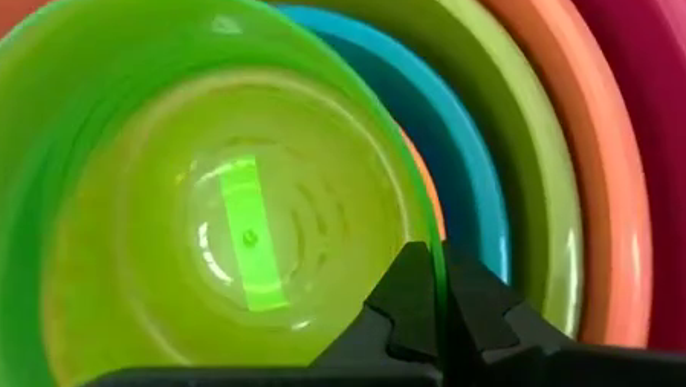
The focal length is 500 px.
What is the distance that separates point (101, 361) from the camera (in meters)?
0.15

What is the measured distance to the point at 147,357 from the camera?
150mm

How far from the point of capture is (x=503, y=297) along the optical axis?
7.7 centimetres

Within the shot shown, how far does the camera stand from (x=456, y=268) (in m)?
0.09

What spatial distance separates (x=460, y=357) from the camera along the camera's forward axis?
0.07 meters

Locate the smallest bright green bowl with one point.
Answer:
(182, 210)

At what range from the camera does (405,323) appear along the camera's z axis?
0.07m

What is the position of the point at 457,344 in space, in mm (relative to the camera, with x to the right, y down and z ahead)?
(18, 23, 76)

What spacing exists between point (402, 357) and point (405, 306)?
14 mm

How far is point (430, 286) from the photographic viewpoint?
0.08 meters

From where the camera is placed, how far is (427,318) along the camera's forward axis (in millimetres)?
70

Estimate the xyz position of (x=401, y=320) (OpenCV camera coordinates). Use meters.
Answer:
(0.008, 0.018, 0.069)
